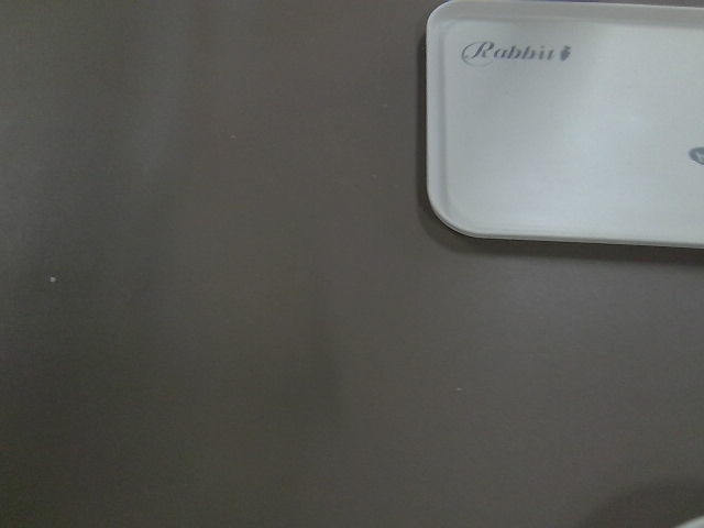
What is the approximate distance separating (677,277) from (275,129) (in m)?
0.291

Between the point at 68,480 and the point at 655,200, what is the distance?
1.326 ft

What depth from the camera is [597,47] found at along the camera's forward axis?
403mm

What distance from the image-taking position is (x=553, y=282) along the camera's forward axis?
1.075 feet

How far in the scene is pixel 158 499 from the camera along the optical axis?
280 mm

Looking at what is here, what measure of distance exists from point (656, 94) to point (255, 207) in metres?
0.310

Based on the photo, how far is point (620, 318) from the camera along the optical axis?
317mm

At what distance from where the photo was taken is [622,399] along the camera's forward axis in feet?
0.977

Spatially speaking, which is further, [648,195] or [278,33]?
[278,33]

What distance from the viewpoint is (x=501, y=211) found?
0.345 meters

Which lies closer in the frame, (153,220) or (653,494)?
(653,494)

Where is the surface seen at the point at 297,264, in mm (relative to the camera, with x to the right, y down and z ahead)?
(-36, -2, 335)

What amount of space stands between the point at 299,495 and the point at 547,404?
150 mm

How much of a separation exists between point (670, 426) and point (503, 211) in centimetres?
16.1

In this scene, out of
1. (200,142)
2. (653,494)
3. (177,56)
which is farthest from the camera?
(177,56)

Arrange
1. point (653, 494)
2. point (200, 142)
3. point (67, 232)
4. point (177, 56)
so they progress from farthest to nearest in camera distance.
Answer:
1. point (177, 56)
2. point (200, 142)
3. point (67, 232)
4. point (653, 494)

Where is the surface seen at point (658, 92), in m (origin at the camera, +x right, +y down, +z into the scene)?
(0.231, -0.131, 0.384)

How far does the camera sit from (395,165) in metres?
0.364

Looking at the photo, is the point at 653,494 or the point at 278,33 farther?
the point at 278,33

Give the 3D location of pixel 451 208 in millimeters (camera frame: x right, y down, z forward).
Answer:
(67, -40, 347)

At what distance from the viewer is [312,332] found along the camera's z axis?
1.038 ft

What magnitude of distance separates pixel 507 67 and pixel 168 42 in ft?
0.892

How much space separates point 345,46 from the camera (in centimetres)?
41.0
